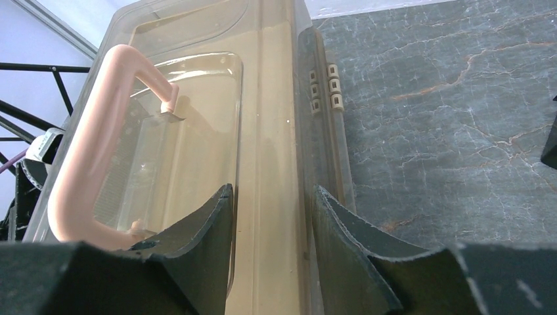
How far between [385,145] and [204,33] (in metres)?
0.235

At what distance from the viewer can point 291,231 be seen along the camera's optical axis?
13.8cm

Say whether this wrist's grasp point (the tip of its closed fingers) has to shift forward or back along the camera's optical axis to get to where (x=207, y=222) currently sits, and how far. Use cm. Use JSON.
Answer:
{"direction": "back", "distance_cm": 5.6}

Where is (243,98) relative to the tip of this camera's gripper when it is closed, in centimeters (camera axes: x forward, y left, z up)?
(3.6, 2.1, 5.6)

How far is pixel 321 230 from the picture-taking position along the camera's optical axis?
4.46 inches

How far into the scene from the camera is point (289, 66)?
0.183 m

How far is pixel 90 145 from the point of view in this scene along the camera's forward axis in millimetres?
128

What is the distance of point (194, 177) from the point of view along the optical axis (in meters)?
0.200

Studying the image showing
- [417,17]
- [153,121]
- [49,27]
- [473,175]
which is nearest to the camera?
[153,121]

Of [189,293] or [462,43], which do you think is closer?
[189,293]

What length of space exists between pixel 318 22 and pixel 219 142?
1.201 ft

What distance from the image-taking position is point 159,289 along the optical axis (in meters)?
0.054

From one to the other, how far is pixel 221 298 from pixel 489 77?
14.52 inches

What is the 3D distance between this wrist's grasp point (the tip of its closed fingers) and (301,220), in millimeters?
21

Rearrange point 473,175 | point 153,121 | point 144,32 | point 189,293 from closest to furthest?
1. point 189,293
2. point 153,121
3. point 144,32
4. point 473,175

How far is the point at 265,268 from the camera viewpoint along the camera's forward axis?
13.4cm

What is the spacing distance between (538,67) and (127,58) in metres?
0.393

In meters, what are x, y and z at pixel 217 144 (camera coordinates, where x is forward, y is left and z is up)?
(0.203, 0.043, 0.011)

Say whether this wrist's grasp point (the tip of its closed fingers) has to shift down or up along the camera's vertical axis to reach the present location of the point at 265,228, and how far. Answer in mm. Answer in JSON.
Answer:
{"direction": "down", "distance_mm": 18}

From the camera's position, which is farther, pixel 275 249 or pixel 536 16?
pixel 536 16

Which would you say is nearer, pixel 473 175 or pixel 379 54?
pixel 473 175

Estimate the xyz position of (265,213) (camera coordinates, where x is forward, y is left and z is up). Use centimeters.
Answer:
(14.8, 0.6, -2.9)

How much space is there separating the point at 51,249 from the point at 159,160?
0.192 meters

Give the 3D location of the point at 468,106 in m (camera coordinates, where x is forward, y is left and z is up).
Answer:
(0.316, -0.215, 0.059)

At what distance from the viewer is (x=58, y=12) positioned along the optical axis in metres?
0.730

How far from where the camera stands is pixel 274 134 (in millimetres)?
166

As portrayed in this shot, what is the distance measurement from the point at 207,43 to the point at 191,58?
0.018 meters
